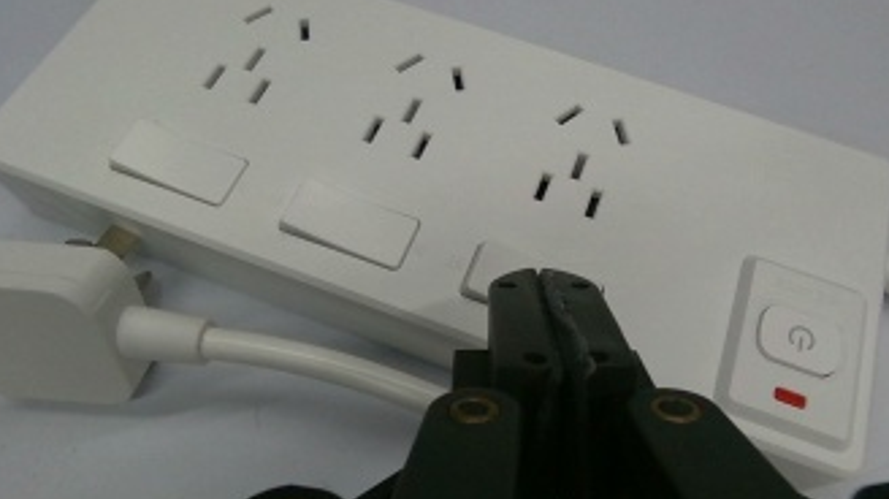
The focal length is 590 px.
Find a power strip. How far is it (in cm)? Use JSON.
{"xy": [356, 155], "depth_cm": 14.4}
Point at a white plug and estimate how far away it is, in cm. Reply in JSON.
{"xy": [25, 299], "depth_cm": 11.4}
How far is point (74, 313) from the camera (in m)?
0.12
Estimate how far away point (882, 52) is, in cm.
20.4
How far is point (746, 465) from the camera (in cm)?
6.4
